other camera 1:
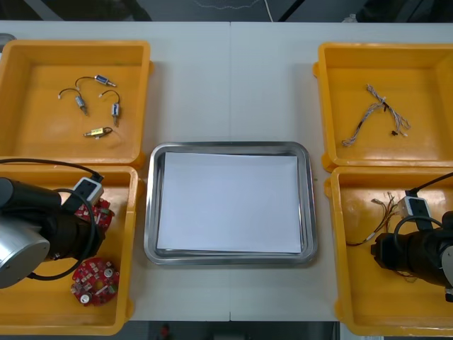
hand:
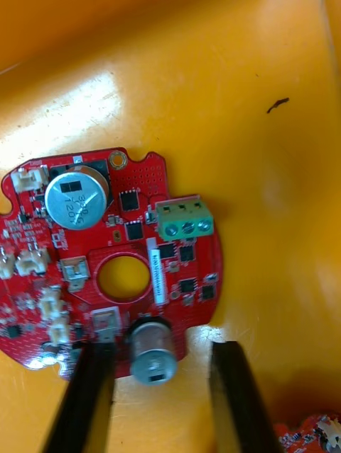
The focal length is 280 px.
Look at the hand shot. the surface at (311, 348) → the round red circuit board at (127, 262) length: 87 millimetres.
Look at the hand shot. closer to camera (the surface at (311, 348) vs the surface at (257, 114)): The surface at (257, 114).
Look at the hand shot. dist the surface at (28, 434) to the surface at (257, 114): 179 millimetres.
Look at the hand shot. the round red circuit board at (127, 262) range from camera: 105 millimetres.
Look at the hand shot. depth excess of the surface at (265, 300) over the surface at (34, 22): 32 millimetres.
